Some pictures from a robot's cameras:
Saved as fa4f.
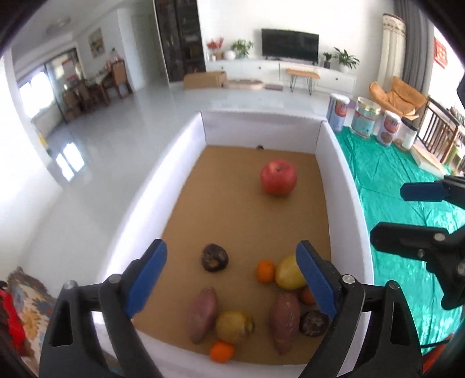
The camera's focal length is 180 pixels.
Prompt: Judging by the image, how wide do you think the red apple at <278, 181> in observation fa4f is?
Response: 67 millimetres

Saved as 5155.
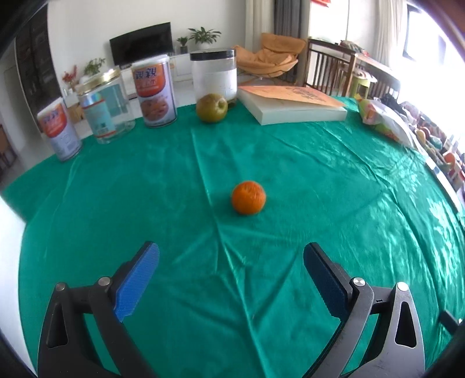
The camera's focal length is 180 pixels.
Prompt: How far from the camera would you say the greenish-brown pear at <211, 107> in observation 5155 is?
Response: 253 millimetres

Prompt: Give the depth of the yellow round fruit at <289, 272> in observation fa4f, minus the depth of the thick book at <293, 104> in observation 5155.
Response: -74 millimetres

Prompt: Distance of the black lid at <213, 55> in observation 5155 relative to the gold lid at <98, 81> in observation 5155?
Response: 198 millimetres

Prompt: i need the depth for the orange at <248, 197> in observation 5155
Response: 158 millimetres

